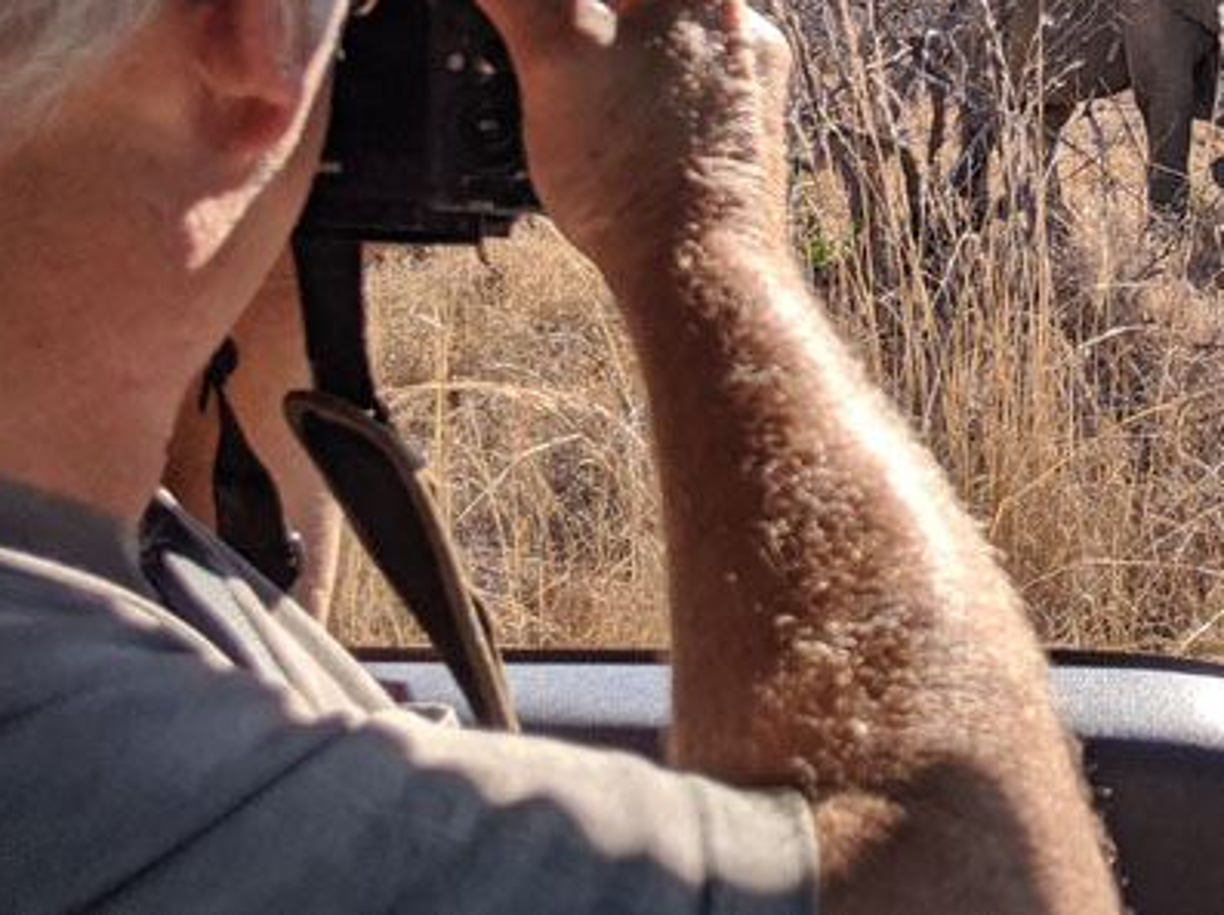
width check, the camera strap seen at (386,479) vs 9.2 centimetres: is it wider no
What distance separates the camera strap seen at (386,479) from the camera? Estimated at 122.4 centimetres.
